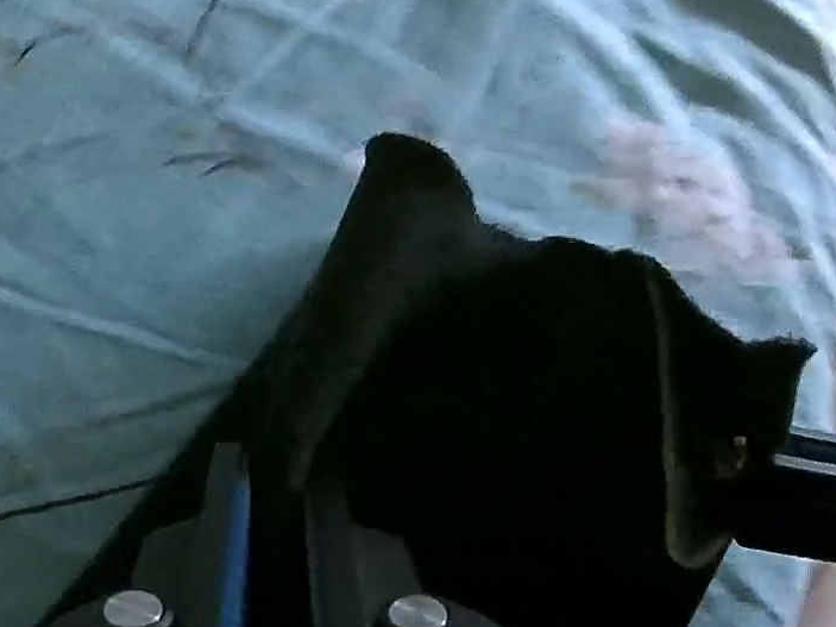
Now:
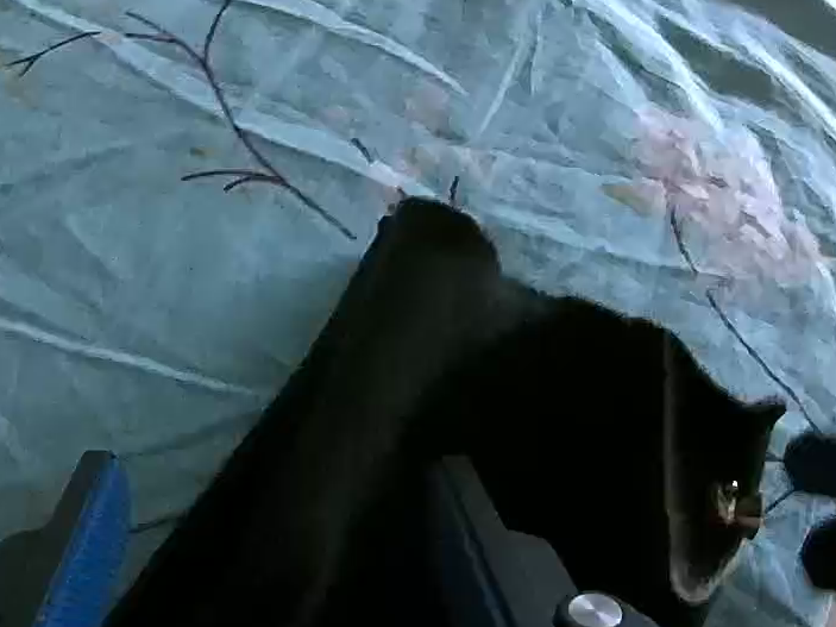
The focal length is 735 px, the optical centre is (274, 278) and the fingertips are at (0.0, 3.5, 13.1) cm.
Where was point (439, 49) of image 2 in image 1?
[418, 51]
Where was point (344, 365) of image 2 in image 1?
[315, 308]
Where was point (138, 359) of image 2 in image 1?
[119, 329]
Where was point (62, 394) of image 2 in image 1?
[44, 360]
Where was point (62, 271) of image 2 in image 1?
[49, 245]
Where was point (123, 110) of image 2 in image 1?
[113, 96]
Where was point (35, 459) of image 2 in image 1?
[13, 422]
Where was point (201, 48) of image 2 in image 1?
[190, 42]
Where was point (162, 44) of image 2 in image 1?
[153, 37]
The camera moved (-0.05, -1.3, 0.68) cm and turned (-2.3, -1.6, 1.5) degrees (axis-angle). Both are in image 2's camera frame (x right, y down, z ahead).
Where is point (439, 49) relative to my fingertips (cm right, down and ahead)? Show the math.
Same point in image 1: (418, 51)
Lens distortion: small
Without the rotation = (418, 51) rotated by (2.3, 1.6, -1.5) degrees = (435, 13)
Disparity in y = 13 − 49 = -36 px
Pixels from centre = 13 − 278 = -265 px
Depth = (focal length × move down − pixels from centre × move ahead) / disparity = (735 × (-1.3) − (-265) × 0.68) / (-36) = (-955.5 − (-180.2)) / (-36) = -775.3 / (-36) = 21.5 cm
Right of the camera ≈ 5.1 cm
Down from the camera ≈ -7.1 cm
Offset = (right, down, depth) − fingertips = (5.1, -7.1, 21.5) − (0.0, 3.5, 13.1) = (5.1, -10.6, 8.4) cm
Between the fingers? no
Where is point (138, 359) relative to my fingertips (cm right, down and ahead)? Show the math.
Same point in image 1: (119, 329)
Lens distortion: small
Without the rotation = (119, 329) rotated by (2.3, 1.6, -1.5) degrees = (142, 303)
Disparity in y = 303 − 359 = -56 px
Pixels from centre = 303 − 278 = 25 px
Depth = (focal length × move down − pixels from centre × move ahead) / disparity = (735 × (-1.3) − 25 × 0.68) / (-56) = (-955.5 − 17) / (-56) = -972.5 / (-56) = 17.4 cm
Right of the camera = (x − centre x) × depth / focal length = (138 − 274) × 17.4 / 735 = -3.2 cm
Down from the camera = (y − centre y) × depth / focal length = (359 − 278) × 17.4 / 735 = 1.9 cm
Offset = (right, down, depth) − fingertips = (-3.2, 1.9, 17.4) − (0.0, 3.5, 13.1) = (-3.2, -1.6, 4.3) cm
Between the fingers? no
